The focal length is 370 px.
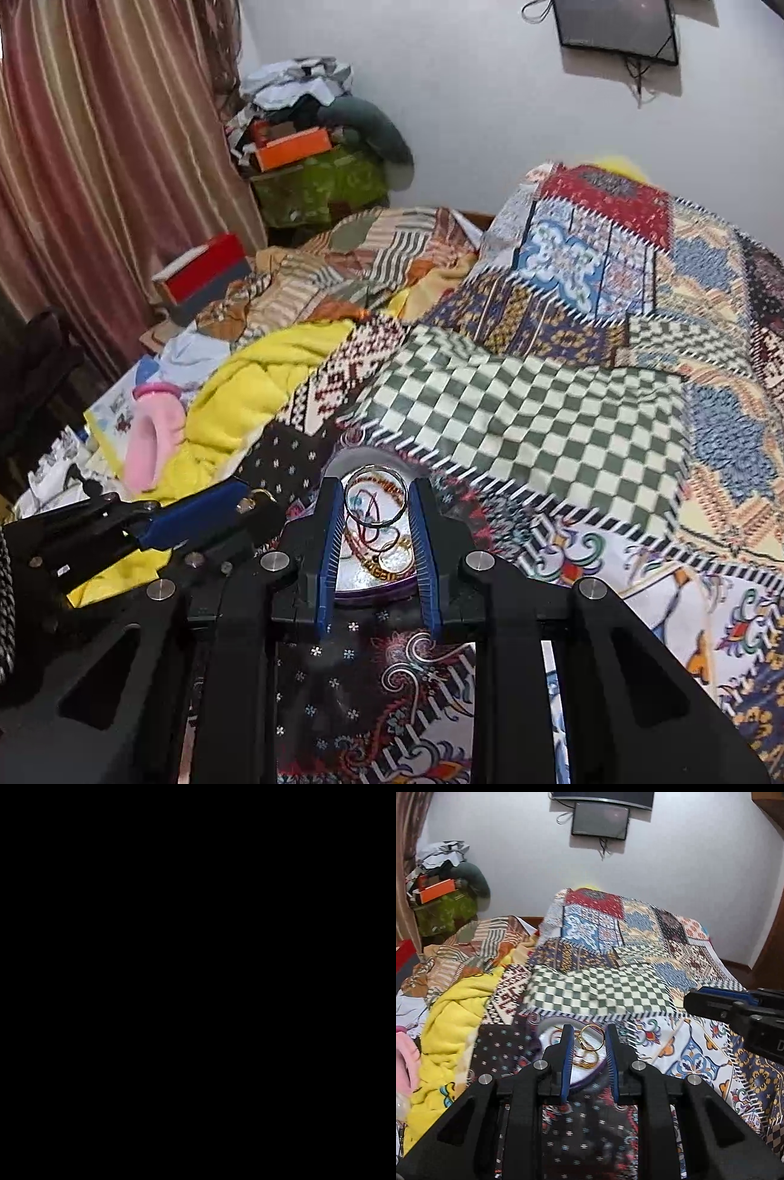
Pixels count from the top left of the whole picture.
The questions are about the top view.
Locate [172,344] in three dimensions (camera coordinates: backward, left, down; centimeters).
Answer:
(-70.2, 47.4, -10.4)

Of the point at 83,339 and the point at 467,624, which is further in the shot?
the point at 83,339

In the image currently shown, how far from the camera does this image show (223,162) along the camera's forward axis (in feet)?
4.285

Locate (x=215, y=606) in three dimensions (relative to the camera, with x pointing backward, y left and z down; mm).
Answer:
(-61, 35, 44)

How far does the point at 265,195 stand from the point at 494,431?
5.157ft

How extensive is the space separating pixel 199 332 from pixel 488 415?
0.662m

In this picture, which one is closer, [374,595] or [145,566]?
[374,595]

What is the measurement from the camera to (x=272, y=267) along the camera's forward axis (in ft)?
2.766

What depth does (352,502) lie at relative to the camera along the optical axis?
0.224m

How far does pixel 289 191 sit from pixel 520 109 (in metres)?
0.964

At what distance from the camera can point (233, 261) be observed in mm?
1006

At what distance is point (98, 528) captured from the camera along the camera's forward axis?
11.1 cm

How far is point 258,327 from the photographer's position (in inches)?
27.16

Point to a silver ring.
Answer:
(377, 495)

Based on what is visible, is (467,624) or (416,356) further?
(416,356)

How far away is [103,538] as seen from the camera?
10.9 centimetres

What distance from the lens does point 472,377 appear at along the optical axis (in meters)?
0.283

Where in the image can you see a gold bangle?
(379, 570)

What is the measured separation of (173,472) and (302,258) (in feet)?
2.025
